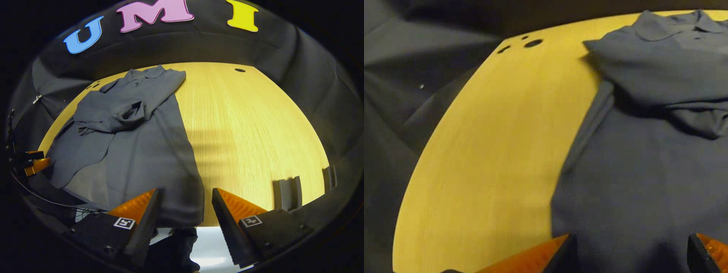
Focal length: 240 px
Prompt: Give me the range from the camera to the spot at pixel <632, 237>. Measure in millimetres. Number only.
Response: 165

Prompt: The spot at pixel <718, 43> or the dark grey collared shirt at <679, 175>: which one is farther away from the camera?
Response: spot at pixel <718, 43>

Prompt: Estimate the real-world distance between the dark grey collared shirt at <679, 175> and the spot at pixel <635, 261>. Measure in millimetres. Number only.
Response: 100

